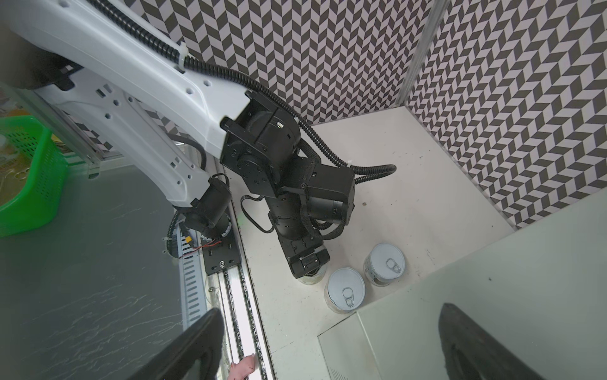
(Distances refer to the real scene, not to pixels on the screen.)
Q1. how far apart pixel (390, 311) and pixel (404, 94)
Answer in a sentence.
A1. The vector from pixel (390, 311) to pixel (404, 94) has a length of 35.3 inches.

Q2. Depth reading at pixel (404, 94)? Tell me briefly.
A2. Judging by eye, pixel (404, 94) is 33.2 inches from the camera.

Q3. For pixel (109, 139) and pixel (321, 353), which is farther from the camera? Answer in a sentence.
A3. Depth comparison of pixel (109, 139) and pixel (321, 353): the farther is pixel (321, 353).

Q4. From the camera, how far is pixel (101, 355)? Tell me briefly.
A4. Pixel (101, 355) lies at roughly 14.4 inches from the camera.

